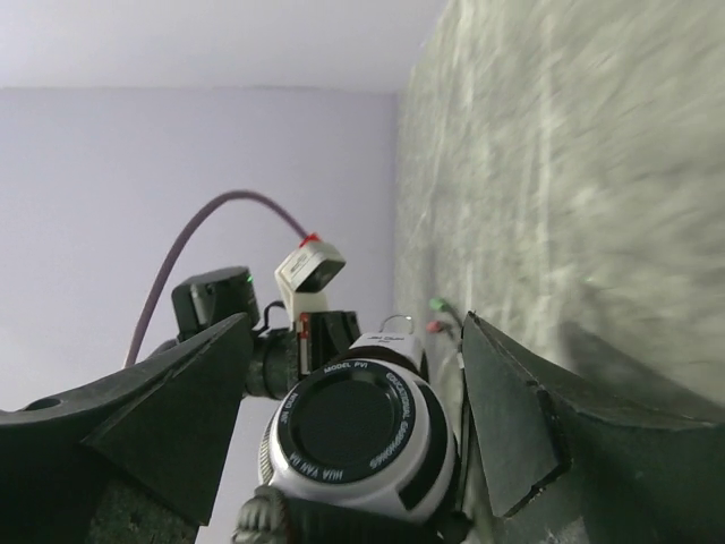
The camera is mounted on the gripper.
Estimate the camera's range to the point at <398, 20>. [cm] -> The camera is 36.9 centimeters from the point at <398, 20>.
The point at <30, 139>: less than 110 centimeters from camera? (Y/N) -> Y.
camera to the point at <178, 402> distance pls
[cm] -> It's roughly 9.4 centimeters from the lens.
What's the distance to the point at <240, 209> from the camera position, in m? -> Its depth is about 0.717 meters.
